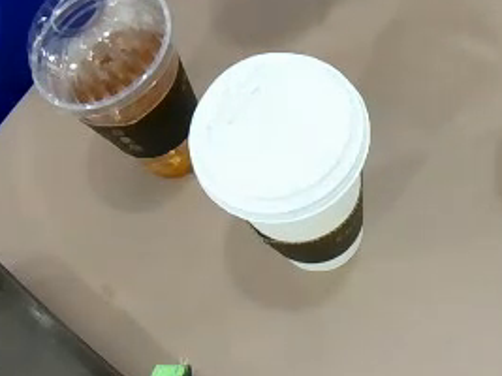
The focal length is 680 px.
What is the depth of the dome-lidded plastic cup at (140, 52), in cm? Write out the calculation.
Physical size ≈ 8.1 cm
Opposite edges: (91, 125), (168, 12)
Size in the image = sqrt((168 - 91)^2 + (125 - 12)^2) = 137 px
Distance from the camera = focal length * physical size / size in the image = 680 * 8.1 / 137 = 40.2 cm
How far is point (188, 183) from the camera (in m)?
0.508
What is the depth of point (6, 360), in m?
0.462
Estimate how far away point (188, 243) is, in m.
0.487
